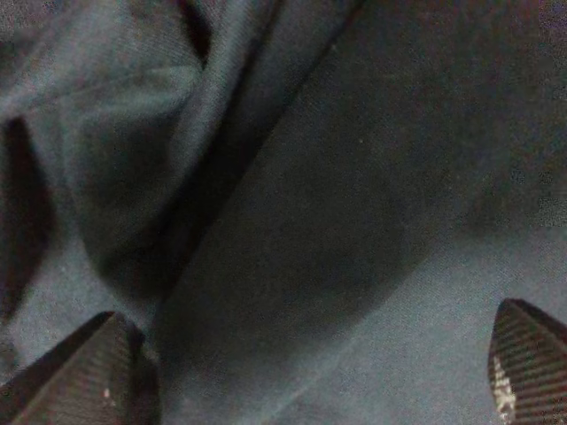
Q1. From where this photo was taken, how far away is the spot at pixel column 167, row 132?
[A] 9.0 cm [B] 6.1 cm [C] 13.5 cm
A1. [C]

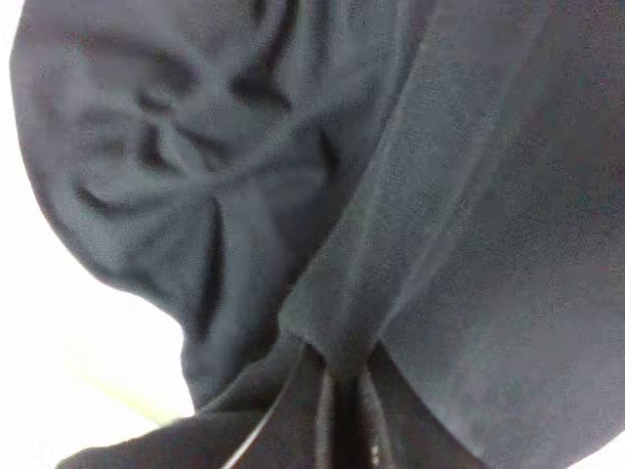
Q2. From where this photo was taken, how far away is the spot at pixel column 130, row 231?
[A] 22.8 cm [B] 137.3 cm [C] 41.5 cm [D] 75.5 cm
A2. [A]

